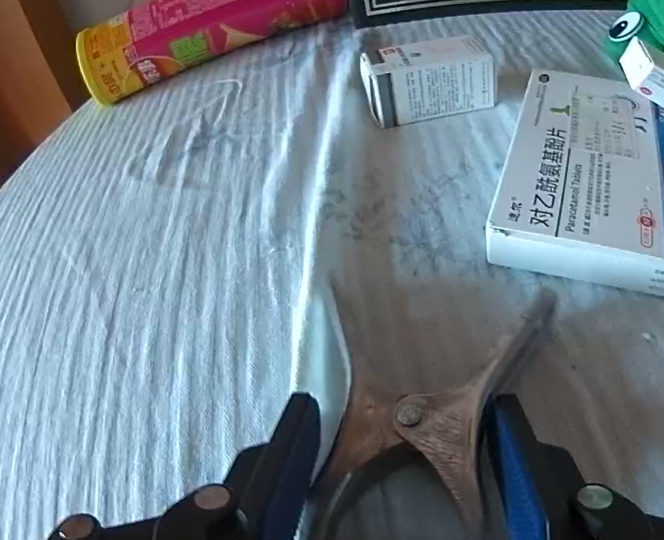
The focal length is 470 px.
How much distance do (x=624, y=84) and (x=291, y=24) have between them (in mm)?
233

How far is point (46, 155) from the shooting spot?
312mm

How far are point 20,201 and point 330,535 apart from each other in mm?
301

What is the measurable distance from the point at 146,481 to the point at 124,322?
68mm

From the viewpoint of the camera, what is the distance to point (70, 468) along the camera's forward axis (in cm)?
14.1

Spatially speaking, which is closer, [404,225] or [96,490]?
[96,490]

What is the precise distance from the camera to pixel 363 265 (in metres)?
0.165

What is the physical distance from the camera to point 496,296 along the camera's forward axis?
5.62 inches

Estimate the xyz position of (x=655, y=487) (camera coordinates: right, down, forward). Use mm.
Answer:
(83, 58, 93)

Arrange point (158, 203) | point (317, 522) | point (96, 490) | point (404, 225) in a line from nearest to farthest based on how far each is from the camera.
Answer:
point (317, 522) < point (96, 490) < point (404, 225) < point (158, 203)

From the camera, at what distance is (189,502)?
0.078 m

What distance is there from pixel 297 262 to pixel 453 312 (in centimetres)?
6.1

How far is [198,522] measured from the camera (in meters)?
0.073

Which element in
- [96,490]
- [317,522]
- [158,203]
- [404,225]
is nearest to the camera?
[317,522]

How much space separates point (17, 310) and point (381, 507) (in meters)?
0.202

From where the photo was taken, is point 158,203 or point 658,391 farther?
point 158,203

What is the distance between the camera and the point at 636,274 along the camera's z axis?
0.120 meters

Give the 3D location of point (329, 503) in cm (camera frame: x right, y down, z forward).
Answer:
(-0.2, 5.8, 10.9)

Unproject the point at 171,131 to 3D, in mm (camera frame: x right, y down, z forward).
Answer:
(-99, -83, 269)

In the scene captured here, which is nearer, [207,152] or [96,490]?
[96,490]

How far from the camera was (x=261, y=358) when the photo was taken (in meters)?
0.151

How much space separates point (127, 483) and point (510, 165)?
0.165 meters

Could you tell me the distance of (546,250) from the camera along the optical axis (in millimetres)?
129
